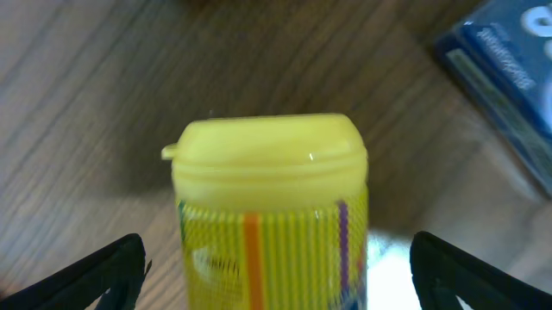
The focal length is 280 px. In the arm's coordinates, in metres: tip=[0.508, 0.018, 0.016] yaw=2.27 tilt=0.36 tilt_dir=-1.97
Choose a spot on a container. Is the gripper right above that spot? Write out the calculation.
Container: pixel (271, 171)
Where the gripper would land: (283, 228)
Offset right in the picture ≈ 0.004 m
Offset up in the picture ≈ 0.033 m
Picture right, in the arm's axes = (cos(yaw), sin(yaw)) = (cos(2.27), sin(2.27)) = (-0.644, 0.765)
Picture up, in the arm's axes = (-sin(yaw), cos(yaw)) = (-0.765, -0.644)
Move = offset right * picture right + offset up * picture up = 0.004 * (-0.644, 0.765) + 0.033 * (-0.765, -0.644) = (-0.028, -0.018) m
Target = tip + move = (0.508, 0.018) + (-0.028, -0.018) = (0.480, 0.000) m
Length of the move = sqrt((-0.028)^2 + (-0.018)^2) = 0.033 m
Lined up (within 0.02 m)? 0.033 >= 0.02, so no
